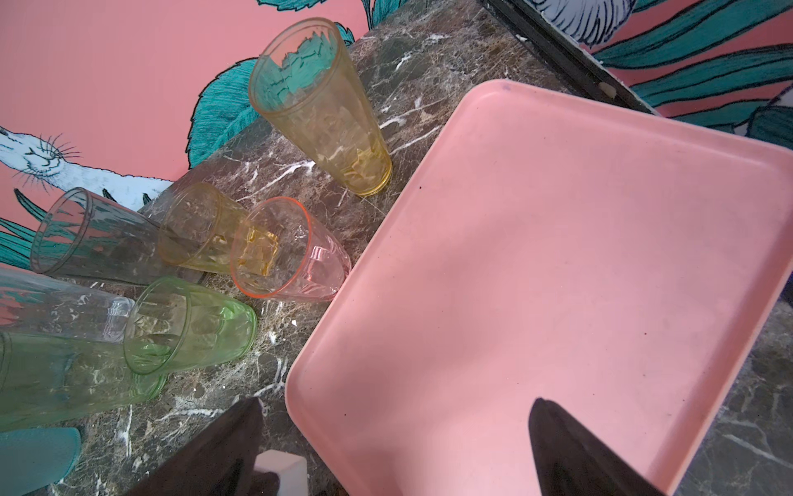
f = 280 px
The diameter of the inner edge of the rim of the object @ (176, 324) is 7.8 centimetres.
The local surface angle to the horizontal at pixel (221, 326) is 82 deg.
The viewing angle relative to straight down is 27 deg.
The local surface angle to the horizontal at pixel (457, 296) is 1 deg.
